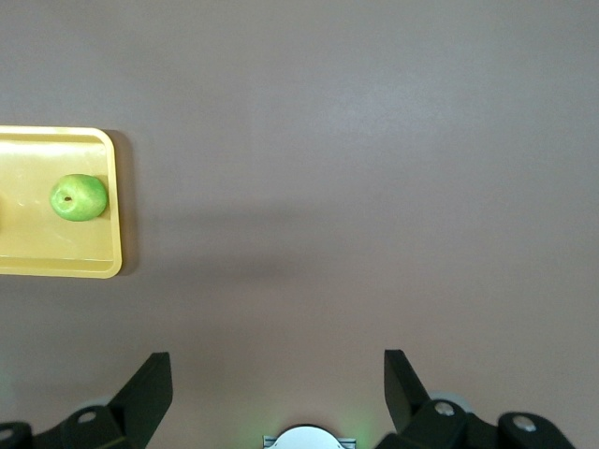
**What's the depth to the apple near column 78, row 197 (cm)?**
Somewhere near 57 centimetres.

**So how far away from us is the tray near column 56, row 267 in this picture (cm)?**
Somewhere near 65 centimetres.

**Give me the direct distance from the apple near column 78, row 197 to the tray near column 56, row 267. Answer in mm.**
I get 165 millimetres.

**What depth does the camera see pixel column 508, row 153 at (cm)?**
Close to 59 centimetres.

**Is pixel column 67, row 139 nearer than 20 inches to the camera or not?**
nope

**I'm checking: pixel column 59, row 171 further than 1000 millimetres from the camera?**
nope

